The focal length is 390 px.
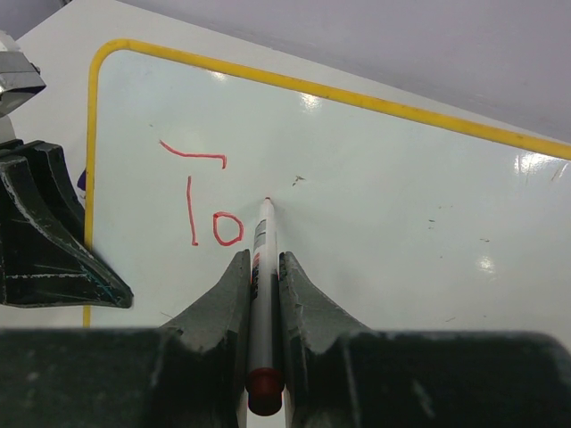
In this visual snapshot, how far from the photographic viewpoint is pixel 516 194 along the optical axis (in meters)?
0.180

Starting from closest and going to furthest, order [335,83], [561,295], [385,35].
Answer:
[561,295] → [385,35] → [335,83]

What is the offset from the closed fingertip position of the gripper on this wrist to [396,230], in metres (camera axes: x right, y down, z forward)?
(0.065, -0.009, 0.053)

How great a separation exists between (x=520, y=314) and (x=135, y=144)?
0.760 feet

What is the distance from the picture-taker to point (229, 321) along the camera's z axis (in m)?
0.081

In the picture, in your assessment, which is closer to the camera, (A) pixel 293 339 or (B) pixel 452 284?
(A) pixel 293 339

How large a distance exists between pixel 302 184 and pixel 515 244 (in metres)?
0.107

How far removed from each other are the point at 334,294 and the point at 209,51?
1.648 ft

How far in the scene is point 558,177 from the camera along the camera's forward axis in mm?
173

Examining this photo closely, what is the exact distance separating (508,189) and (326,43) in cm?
45.8

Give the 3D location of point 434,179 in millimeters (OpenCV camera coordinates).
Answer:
(72, -17, 188)

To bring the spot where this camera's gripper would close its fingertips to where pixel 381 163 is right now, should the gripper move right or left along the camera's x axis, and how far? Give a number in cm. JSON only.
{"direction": "right", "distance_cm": 5.5}

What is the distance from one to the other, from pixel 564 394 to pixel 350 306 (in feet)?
0.644

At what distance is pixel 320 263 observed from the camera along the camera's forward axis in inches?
8.69

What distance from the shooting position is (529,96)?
0.512 metres

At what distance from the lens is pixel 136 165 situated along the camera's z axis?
9.32 inches

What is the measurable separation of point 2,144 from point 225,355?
265 millimetres

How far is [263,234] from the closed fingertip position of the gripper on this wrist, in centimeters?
2.7

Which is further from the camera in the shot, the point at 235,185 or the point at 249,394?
the point at 235,185

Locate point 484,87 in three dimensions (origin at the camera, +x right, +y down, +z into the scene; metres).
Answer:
(0.266, -0.170, 0.527)

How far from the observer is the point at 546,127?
0.533 metres

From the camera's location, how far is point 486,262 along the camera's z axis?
0.634 ft

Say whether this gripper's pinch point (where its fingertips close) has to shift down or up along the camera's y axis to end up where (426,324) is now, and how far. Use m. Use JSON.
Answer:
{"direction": "down", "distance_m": 0.043}

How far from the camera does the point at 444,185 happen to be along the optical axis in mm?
188

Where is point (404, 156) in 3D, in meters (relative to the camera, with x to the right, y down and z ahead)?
(0.057, -0.028, 0.189)

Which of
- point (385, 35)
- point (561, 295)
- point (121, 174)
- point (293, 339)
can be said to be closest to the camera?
point (293, 339)
